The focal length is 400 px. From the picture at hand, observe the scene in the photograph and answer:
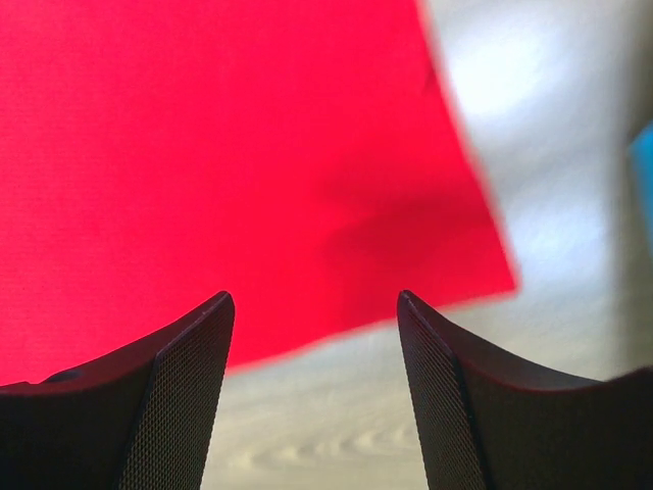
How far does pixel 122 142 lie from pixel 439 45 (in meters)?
0.172

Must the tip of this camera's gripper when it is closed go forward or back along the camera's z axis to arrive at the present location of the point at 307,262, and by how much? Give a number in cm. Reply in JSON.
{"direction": "forward", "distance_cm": 6.6}

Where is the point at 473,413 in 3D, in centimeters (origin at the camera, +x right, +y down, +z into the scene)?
(2.6, 3.0, 7.2)

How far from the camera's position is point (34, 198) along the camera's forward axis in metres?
0.244

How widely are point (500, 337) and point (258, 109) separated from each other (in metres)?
0.168

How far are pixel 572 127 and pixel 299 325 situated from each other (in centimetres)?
16.5

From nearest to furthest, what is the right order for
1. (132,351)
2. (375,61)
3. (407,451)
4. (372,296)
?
(132,351)
(375,61)
(372,296)
(407,451)

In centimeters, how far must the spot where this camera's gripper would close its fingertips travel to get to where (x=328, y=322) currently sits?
7.7

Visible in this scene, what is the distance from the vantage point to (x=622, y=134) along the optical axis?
0.168m

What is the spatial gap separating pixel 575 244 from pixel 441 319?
11.0 centimetres

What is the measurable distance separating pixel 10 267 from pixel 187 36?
19.7cm

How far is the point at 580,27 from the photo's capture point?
162 mm

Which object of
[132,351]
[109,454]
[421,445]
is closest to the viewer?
[109,454]

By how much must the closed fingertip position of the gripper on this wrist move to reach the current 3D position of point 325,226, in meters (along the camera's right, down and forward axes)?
(0.004, -0.030, 0.058)

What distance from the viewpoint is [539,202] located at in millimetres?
183

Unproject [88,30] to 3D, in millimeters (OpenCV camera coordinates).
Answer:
(-126, -114, 207)

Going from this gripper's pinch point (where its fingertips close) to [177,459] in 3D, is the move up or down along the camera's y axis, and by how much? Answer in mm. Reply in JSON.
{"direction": "down", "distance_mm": 32}

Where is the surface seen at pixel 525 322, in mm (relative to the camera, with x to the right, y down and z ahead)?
(98, 37, 199)

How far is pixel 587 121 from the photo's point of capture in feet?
0.558

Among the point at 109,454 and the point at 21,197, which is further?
the point at 21,197

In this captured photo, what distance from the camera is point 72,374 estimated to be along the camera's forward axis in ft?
0.257

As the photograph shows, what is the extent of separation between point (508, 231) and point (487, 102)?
0.060m

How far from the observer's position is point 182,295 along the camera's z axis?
23.9cm

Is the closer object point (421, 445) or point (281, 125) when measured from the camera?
point (421, 445)

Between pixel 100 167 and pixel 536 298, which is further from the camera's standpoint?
pixel 100 167

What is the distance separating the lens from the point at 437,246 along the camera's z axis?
19.8 cm

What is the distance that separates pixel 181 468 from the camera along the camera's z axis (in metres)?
0.098
